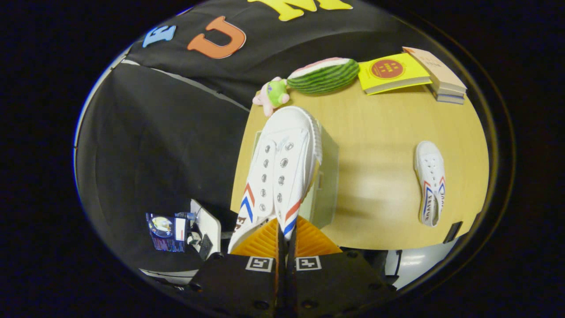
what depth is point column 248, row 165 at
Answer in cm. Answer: 66.5 cm.
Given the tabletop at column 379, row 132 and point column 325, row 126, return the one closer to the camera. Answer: The tabletop at column 379, row 132.
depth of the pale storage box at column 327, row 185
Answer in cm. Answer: 32.8 cm.
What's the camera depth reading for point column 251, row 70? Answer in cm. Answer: 69.3 cm.
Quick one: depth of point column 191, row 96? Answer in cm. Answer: 80.8 cm.
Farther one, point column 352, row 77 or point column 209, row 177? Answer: Point column 209, row 177.
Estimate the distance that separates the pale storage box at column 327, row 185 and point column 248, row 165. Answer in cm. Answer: 43.9 cm.
